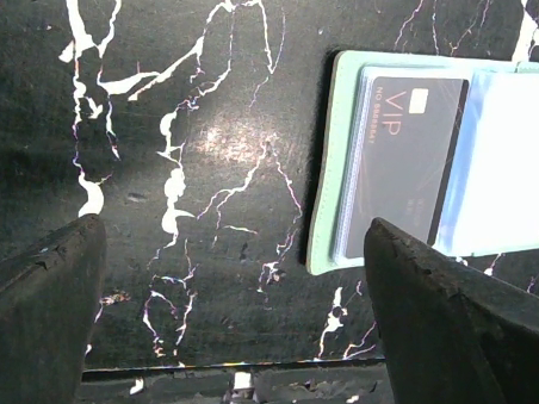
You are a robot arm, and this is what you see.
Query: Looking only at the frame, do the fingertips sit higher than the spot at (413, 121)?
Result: No.
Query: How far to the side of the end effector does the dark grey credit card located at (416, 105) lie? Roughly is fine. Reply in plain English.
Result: 80 mm to the right, more or less.
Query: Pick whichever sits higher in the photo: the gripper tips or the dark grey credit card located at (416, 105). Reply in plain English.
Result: In the photo, the dark grey credit card located at (416, 105) appears higher than the gripper tips.
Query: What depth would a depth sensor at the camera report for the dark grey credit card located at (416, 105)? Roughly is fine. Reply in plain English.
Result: It's about 228 mm away.
